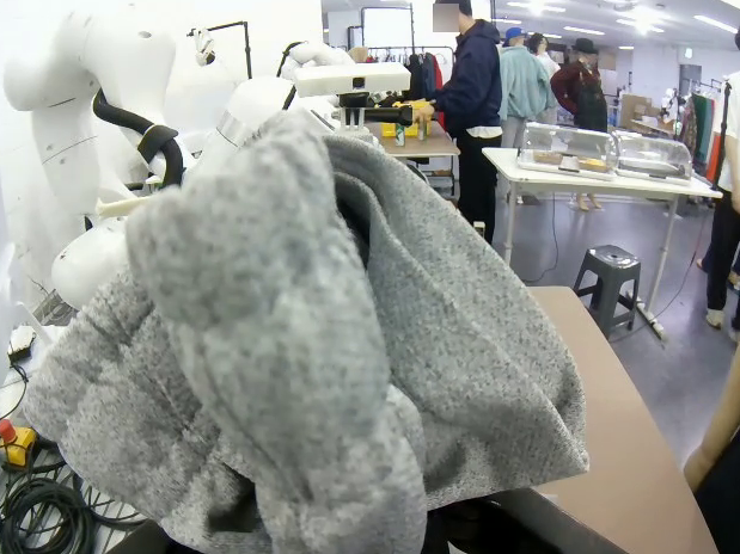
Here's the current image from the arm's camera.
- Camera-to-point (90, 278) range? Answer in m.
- About 0.55 metres from the camera.
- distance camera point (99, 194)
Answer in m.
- Estimated at 0.65 metres.
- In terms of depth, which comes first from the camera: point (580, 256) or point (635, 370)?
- Point (635, 370) is closer to the camera.
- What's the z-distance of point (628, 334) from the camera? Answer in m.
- The camera is 2.06 metres from point (628, 334).
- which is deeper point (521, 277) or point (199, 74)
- Point (521, 277), it's more distant.
